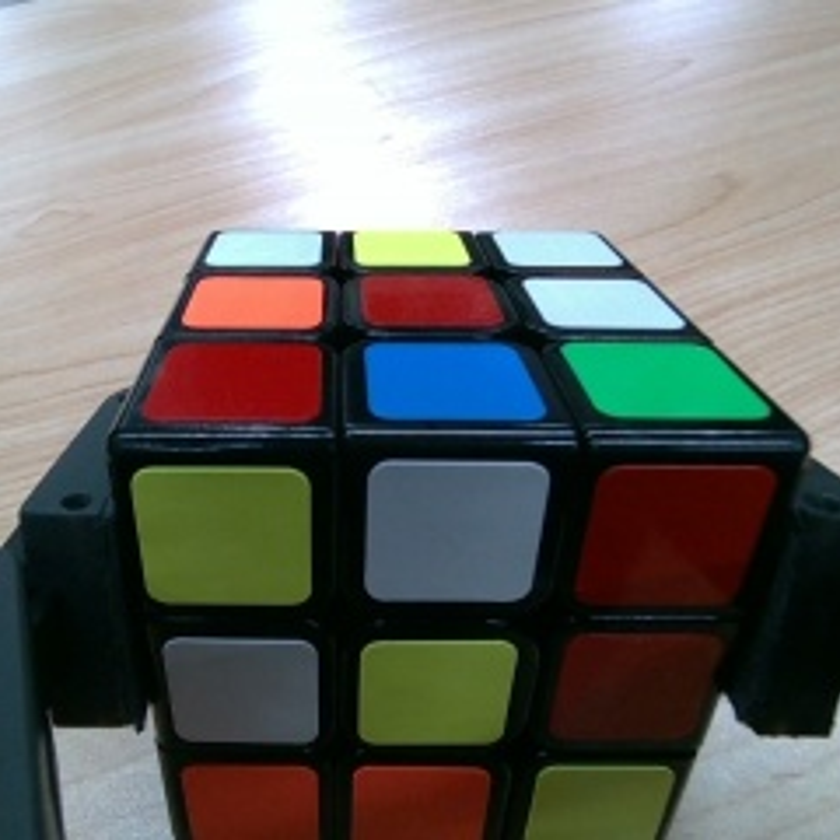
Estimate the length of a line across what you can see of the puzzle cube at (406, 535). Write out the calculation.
True size ≈ 5.5 cm
Edge pixels: (120, 535), (782, 535)
Size in the image = 782 - 120 = 662 px
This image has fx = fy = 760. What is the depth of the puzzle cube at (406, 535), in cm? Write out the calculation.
Distance from the camera = focal length × true size / size in the image = 760 × 5.5 / 662 = 6.3 cm
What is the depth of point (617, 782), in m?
0.075
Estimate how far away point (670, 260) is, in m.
0.178
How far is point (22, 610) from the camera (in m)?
0.064
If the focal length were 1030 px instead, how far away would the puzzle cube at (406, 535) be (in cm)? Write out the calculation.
Distance from the camera = focal length × true size / size in the image = 1030 × 5.5 / 662 = 8.6 cm
